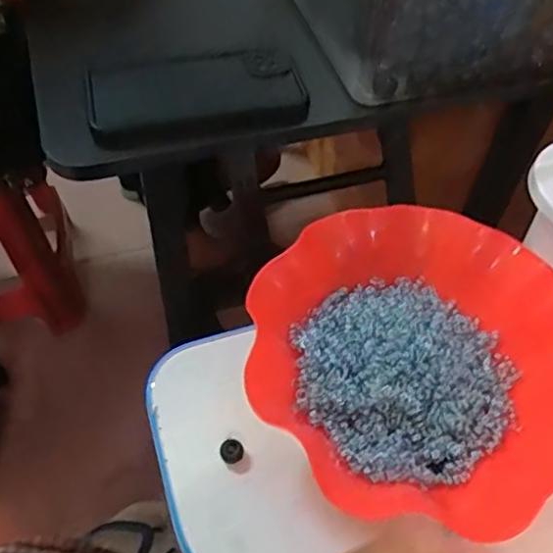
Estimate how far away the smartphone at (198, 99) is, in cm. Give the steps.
Edges: (87, 113), (302, 82)
Real size across the view ~ 16.6 cm
Size in pixels = sqrt((302 - 87)**2 + (113 - 82)**2) = 217 px
Focal length ~ 610 px
Depth = focal length * real size / size in pixels = 610 * 16.6 / 217 = 46.7 cm
